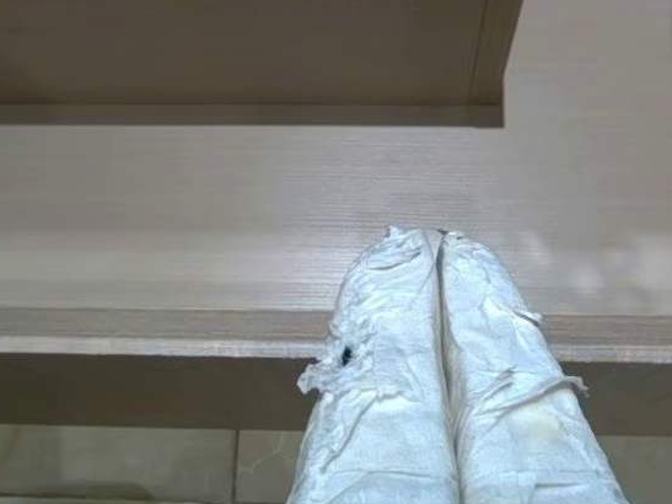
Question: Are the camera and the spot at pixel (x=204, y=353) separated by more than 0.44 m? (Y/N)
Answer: N.

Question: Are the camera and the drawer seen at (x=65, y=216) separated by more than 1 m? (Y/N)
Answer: N.

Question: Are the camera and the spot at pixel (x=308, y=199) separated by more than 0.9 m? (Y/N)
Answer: N.

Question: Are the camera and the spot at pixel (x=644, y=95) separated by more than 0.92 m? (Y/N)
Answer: N.

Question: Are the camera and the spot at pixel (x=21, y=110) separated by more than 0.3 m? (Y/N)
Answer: Y.

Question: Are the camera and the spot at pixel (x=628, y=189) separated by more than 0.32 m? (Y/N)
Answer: Y.

